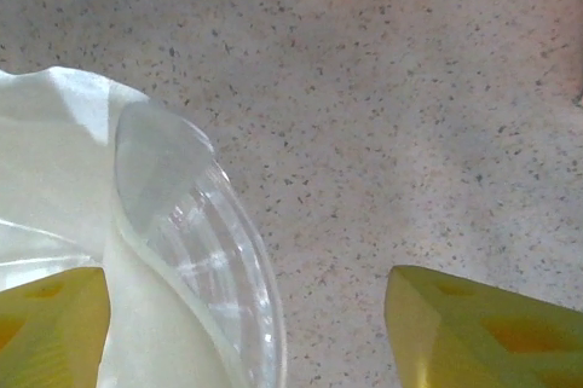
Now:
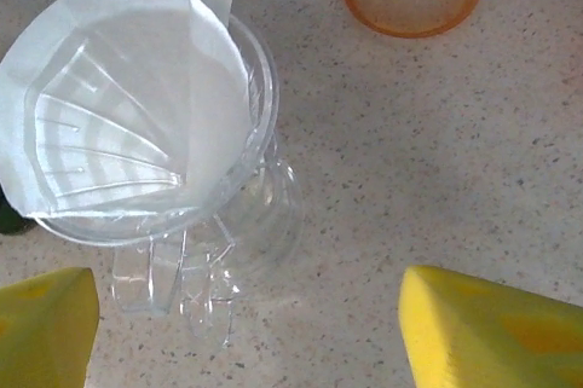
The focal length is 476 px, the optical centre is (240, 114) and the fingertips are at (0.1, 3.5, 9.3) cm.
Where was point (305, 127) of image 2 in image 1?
[240, 101]
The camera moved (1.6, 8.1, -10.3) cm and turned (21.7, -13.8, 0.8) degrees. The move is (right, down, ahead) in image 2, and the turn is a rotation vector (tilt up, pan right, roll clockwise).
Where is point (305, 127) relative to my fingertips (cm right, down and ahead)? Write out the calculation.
Match in image 1: (240, 101)
Lens distortion: small
Without the rotation = (240, 101) rotated by (-21.7, 13.8, -0.8) degrees = (363, 291)
Shift in y = 291 - 127 = 164 px
Pixels from centre = 291 - 114 = 177 px
Depth = (focal length * move down - pixels from centre * move ahead) / shift = (476 * 8.1 - 177 * (-10.3)) / 164 = (3855.6 - (-1823.1)) / 164 = 5678.7 / 164 = 34.6 cm
Right of the camera = (x - centre x) * depth / focal length = (305 - 240) * 34.6 / 476 = 4.7 cm
Down from the camera = (y - centre y) * depth / focal length = (127 - 114) * 34.6 / 476 = 0.9 cm
From the fingertips = (right, down, depth) - fingertips = (4.7, 0.9, 34.6) - (0.1, 3.5, 9.3) = (4.6, -2.6, 25.3) cm
Would the fingertips close on that exact spot? no
